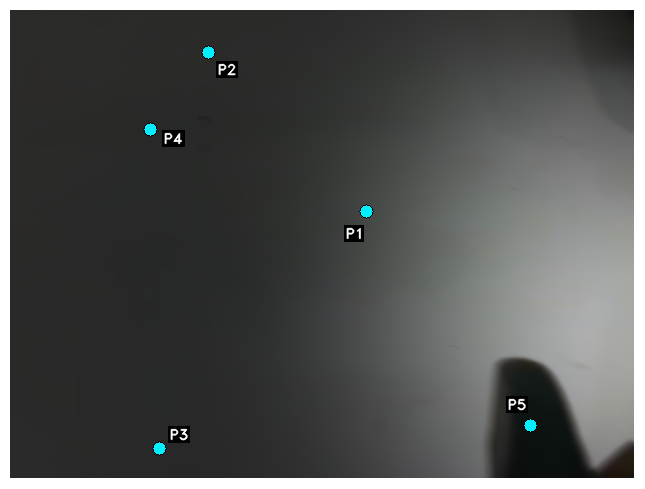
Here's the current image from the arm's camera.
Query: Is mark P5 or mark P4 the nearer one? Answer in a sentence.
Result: The closer one is mark P5.
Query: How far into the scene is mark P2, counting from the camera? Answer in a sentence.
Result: The camera is 20.2 inches from mark P2.
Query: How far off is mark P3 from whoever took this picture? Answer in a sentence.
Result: It's about 16.3 inches away.
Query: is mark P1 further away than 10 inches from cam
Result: yes
